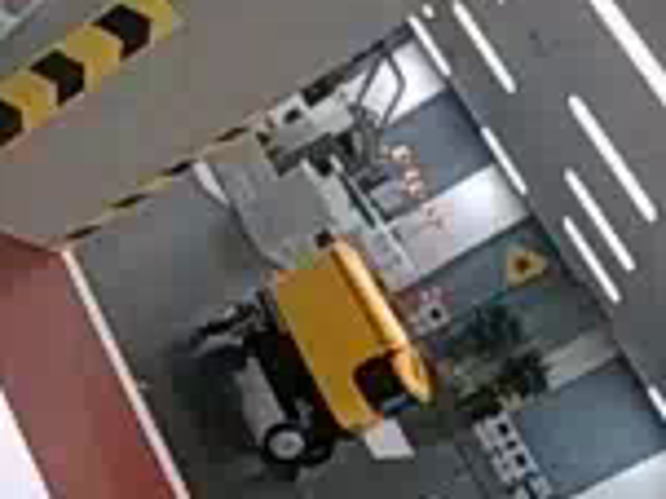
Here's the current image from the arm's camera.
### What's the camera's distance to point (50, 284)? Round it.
It's about 288 cm away.

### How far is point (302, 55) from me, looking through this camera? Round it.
272 cm.

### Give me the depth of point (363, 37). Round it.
Maybe 282 cm.

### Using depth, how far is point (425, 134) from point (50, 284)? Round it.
About 924 cm, straight-line.

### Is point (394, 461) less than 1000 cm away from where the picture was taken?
yes

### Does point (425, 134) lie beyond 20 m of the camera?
no

